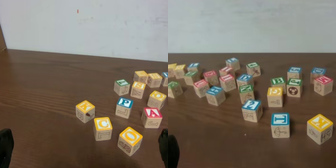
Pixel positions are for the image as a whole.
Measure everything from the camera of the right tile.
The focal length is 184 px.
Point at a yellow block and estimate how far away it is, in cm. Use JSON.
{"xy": [319, 128], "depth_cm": 28.4}
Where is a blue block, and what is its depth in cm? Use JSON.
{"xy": [280, 122], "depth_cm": 30.3}
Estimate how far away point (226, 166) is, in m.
0.278
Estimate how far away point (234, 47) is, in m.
0.670
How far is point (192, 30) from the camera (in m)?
0.675
